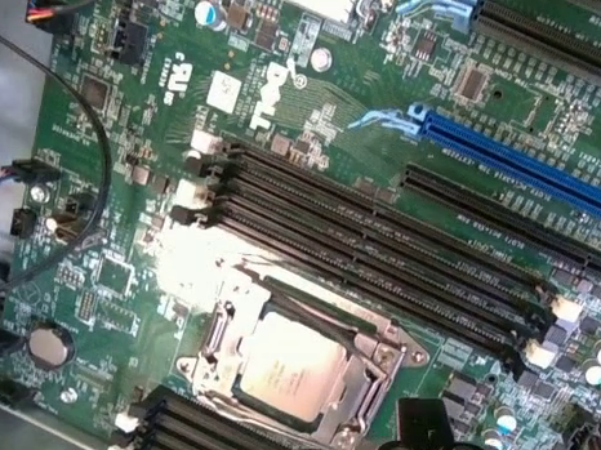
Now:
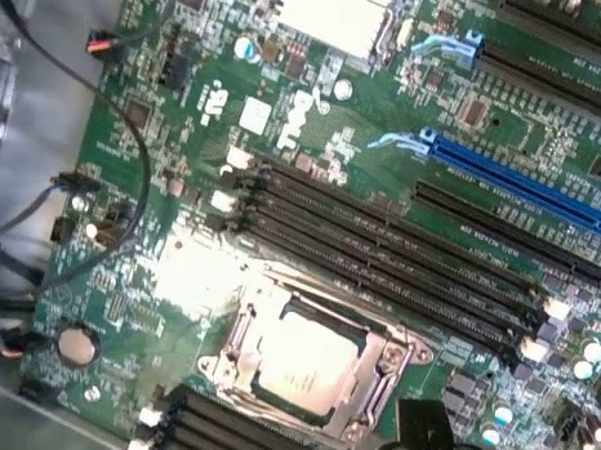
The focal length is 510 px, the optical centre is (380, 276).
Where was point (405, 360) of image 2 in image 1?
[398, 363]
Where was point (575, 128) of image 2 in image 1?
[591, 100]
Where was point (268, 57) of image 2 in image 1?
[235, 23]
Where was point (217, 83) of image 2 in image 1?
[179, 55]
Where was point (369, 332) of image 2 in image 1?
[358, 332]
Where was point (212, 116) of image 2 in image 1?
[176, 94]
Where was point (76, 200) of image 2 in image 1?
[36, 190]
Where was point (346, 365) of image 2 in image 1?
[333, 368]
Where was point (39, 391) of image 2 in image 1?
[13, 393]
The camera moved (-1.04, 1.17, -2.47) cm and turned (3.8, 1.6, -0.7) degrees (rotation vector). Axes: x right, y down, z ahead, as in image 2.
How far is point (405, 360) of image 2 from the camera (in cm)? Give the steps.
In image 1: (398, 363)
Lens distortion: small
Corrected for the turn = (398, 363) rotated by (-3.8, -1.6, 0.7) degrees = (383, 398)
Parallax in y = 398 - 360 = 38 px
Pixels from centre = 398 - 276 = 122 px
Depth = (focal length * move down - pixels from centre * move ahead) / parallax = (510 * 1.17 - 122 * (-2.47)) / 38 = (596.7 - (-301.34)) / 38 = 898.04 / 38 = 23.6 cm
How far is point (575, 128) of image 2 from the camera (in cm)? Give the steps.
In image 1: (591, 100)
Lens distortion: small
Corrected for the turn = (591, 100) rotated by (-3.8, -1.6, 0.7) degrees = (572, 141)
Parallax in y = 141 - 128 = 13 px
Pixels from centre = 141 - 276 = -135 px
Depth = (focal length * move down - pixels from centre * move ahead) / parallax = (510 * 1.17 - (-135) * (-2.47)) / 13 = (596.7 - 333.45) / 13 = 263.25 / 13 = 20.2 cm
